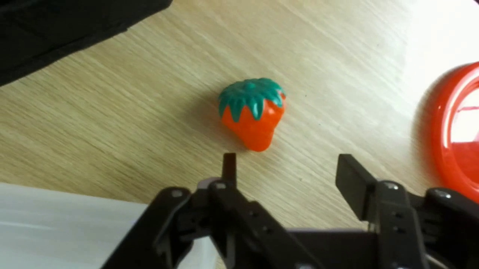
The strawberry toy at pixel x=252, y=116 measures 4 centimetres across.
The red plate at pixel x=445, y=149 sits 23 centimetres from the camera.
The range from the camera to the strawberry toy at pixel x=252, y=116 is 17 centimetres.
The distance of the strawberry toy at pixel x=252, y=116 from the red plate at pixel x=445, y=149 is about 18 centimetres.
